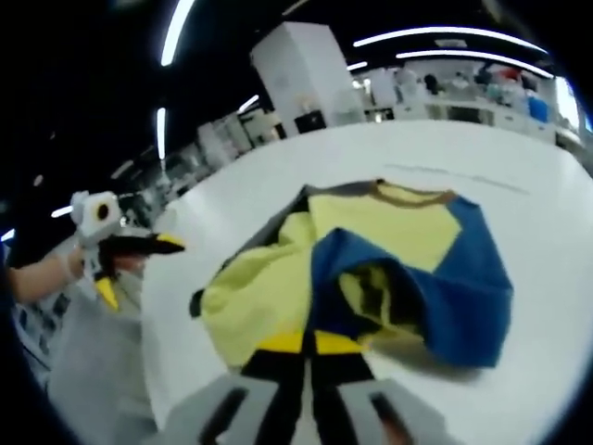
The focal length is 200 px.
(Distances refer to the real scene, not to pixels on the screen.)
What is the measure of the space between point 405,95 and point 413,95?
0.101m

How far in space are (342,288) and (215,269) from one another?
0.758 ft

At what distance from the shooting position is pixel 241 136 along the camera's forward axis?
4.939 m

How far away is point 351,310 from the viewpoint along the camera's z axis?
4.96 inches

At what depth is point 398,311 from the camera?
0.395 feet

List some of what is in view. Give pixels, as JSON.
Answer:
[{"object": "garment", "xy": [371, 270]}, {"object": "table", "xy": [556, 241]}]

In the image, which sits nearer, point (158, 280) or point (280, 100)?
point (158, 280)

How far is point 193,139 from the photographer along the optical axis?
4239 mm

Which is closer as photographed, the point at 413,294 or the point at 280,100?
the point at 413,294

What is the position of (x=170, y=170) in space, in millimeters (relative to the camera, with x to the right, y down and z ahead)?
(-3660, -1864, 4112)

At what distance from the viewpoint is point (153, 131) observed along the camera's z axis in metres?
2.996

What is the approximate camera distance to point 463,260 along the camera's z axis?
0.442 feet

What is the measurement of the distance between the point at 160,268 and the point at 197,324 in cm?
29.2

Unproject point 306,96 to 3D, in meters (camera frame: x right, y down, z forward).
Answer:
(0.018, -1.958, 2.166)

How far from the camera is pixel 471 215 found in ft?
0.554

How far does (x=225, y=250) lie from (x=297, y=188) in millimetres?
204

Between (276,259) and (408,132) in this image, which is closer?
(276,259)

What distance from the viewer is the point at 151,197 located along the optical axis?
3.973m
